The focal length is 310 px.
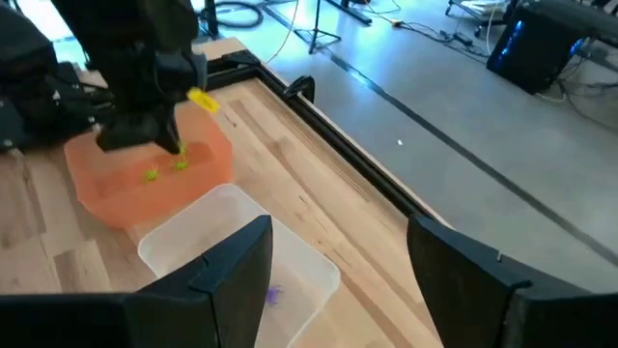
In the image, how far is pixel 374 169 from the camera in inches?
19.41

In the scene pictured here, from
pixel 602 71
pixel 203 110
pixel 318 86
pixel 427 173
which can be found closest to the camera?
pixel 203 110

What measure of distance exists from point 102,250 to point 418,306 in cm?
38.6

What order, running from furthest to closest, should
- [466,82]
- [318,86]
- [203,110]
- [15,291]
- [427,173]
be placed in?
1. [466,82]
2. [318,86]
3. [427,173]
4. [203,110]
5. [15,291]

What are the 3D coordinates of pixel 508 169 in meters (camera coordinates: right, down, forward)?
(1.128, -0.023, 1.816)

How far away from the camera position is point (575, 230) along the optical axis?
5.143 feet

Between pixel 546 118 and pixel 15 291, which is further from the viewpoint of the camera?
pixel 546 118

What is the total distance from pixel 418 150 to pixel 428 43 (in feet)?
4.86

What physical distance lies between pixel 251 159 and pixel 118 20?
0.27 m

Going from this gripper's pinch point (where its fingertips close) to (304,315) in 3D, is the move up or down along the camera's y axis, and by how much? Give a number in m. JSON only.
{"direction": "down", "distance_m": 0.140}

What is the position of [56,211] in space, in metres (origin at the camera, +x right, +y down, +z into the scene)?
(-0.339, 0.049, 0.406)

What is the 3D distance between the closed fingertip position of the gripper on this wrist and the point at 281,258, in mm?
299

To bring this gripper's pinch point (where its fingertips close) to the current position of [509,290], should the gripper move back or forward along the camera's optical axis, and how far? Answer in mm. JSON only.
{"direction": "back", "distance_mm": 50}

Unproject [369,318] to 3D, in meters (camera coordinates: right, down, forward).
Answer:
(0.062, 0.165, 0.355)

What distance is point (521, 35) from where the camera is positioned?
2.34m

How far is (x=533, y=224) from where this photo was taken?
1.56 metres

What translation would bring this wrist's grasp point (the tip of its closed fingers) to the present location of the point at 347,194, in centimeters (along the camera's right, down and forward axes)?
(3.8, 1.3, 36.3)

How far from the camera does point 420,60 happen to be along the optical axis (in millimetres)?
2585

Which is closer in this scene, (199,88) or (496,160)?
(199,88)

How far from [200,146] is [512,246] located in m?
1.52

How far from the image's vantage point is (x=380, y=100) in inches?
84.75

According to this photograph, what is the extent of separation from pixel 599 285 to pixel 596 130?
132.1 centimetres

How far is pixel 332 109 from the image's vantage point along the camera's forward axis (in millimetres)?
2031

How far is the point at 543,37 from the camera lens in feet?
7.34

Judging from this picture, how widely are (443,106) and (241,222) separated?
209.0 cm

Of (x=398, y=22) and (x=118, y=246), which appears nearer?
(x=118, y=246)

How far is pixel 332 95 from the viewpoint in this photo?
2141 millimetres
